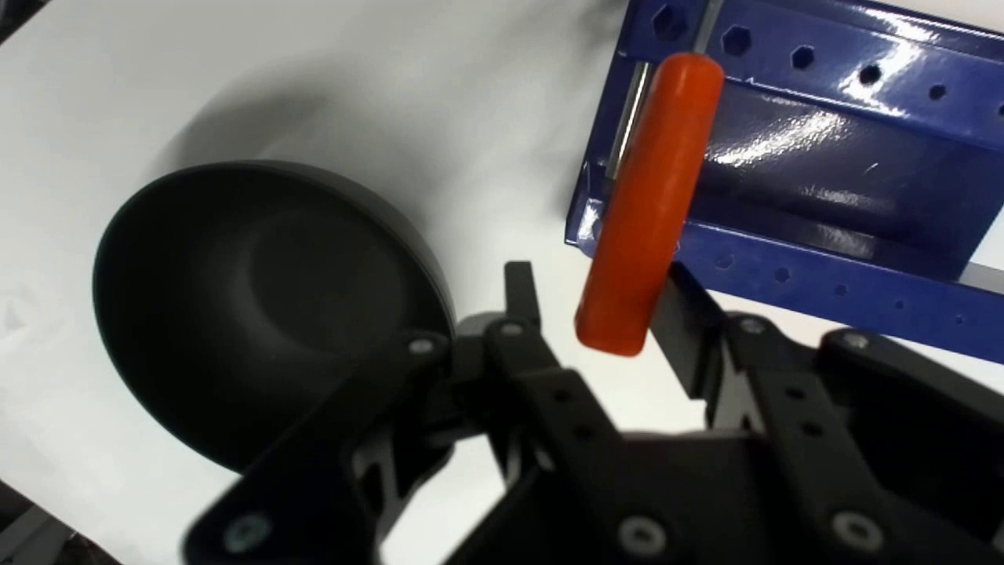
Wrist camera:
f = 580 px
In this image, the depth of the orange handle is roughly 6.1 inches.
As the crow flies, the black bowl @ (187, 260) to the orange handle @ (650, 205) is 11.1 inches.
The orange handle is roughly 0.8 inches across.
